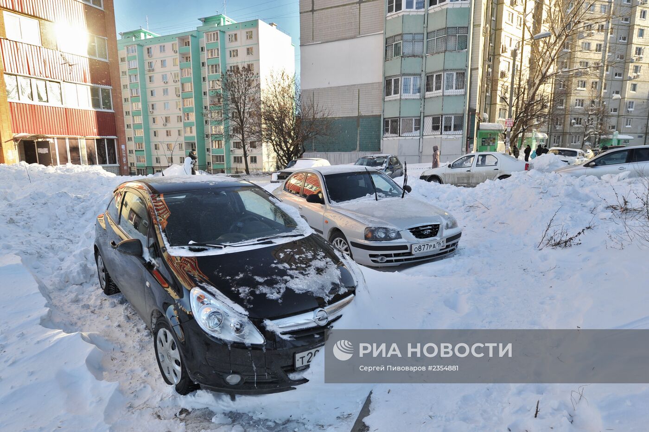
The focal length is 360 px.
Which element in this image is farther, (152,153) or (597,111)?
(152,153)

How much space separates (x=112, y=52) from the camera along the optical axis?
25.5 meters

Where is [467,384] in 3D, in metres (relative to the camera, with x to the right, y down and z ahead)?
(1.12, 1.33, 2.80)

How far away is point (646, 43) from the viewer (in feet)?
169

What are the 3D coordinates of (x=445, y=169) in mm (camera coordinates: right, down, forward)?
(4718, -1829, 13906)

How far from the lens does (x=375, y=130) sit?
32562 millimetres

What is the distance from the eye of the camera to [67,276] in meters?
5.22

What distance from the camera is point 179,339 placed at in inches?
105

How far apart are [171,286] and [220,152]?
54.8m

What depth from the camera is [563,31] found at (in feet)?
82.9

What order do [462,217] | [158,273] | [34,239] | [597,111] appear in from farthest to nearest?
1. [597,111]
2. [462,217]
3. [34,239]
4. [158,273]

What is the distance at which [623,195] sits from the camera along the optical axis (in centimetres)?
641

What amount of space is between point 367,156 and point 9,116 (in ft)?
69.2

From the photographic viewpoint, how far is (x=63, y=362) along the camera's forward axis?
9.59 ft

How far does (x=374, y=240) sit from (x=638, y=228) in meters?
3.66

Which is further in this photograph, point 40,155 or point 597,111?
point 597,111

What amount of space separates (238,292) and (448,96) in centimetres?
3030

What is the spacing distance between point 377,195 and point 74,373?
493cm

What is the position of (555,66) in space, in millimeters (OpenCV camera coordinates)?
(27538, -17824, 42500)

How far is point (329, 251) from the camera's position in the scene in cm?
364

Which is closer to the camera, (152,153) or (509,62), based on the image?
(509,62)

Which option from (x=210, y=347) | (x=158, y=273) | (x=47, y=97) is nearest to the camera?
(x=210, y=347)

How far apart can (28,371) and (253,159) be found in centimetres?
5063
